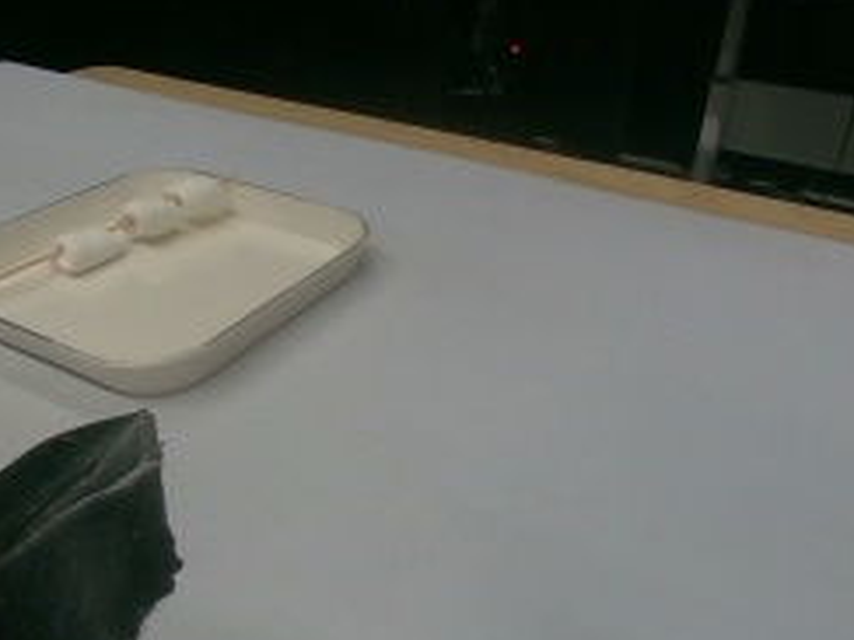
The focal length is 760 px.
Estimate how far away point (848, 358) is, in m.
0.307
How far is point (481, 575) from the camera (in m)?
0.213
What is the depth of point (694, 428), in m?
0.267
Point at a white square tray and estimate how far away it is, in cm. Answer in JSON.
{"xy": [141, 323], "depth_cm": 31.2}
